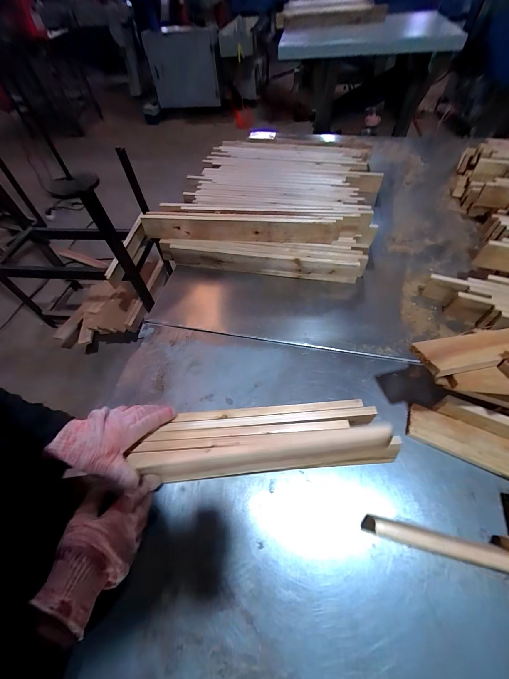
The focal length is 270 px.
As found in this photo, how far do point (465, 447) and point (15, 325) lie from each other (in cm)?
208.0

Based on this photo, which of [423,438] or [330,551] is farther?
[423,438]

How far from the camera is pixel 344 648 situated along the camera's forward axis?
0.34 meters

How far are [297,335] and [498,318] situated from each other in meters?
0.41

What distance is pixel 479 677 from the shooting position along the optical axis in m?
0.32

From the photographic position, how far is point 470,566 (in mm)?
371

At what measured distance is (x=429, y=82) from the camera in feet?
5.17

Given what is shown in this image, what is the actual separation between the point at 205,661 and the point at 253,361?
43.3 centimetres

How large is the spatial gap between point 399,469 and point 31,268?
1.63 metres

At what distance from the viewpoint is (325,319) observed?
63.3 centimetres

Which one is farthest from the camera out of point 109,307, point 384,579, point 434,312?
point 109,307

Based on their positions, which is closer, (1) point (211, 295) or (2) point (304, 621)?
(2) point (304, 621)

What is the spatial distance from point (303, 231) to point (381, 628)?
74.3 centimetres

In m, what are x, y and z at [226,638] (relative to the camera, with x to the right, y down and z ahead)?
(-0.037, 0.392, 0.347)

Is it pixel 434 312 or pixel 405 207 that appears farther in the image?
pixel 405 207

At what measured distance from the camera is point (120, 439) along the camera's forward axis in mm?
393

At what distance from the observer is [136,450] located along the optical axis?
1.398 feet

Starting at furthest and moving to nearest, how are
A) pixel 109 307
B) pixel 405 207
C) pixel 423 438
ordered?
pixel 109 307
pixel 405 207
pixel 423 438

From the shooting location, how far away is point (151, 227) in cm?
73.0

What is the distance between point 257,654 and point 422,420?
41.4cm

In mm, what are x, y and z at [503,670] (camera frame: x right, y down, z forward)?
(301, 400, 319)

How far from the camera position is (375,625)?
0.35m

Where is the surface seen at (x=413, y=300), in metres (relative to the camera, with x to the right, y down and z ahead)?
(0.392, -0.097, 0.659)
